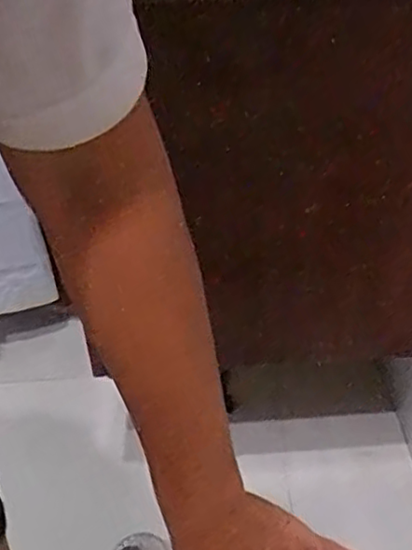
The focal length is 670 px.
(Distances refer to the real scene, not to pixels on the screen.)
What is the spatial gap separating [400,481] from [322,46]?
0.748 meters

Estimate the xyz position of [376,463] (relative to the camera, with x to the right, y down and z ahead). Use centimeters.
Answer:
(30.6, 33.9, 118.1)

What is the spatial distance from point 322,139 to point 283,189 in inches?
3.47

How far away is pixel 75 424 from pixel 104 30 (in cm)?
104.3

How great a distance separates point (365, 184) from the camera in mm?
829

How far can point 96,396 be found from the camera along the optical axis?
1.240 m

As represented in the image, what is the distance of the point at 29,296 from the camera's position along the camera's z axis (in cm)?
132.0

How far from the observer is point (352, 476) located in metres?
1.200

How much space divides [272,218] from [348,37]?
250 millimetres

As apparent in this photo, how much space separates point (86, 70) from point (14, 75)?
2.8 centimetres

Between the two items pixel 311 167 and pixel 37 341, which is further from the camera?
pixel 37 341

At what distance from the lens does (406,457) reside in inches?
45.33

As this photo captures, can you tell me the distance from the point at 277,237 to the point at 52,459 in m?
0.606

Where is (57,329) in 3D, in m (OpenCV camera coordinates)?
(-0.277, 0.103, 1.282)

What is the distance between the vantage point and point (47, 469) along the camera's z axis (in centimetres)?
120.7

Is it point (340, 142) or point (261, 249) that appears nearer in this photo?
point (340, 142)

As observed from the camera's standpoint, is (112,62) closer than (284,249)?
Yes

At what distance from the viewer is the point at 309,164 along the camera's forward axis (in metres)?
0.879

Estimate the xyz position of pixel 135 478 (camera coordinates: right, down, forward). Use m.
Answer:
(-0.121, 0.355, 1.174)

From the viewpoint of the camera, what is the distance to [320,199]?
876 mm

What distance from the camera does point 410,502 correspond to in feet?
3.704

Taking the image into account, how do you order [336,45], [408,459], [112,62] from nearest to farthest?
[112,62] < [336,45] < [408,459]

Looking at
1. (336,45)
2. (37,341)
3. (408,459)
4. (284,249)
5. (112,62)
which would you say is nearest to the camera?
(112,62)
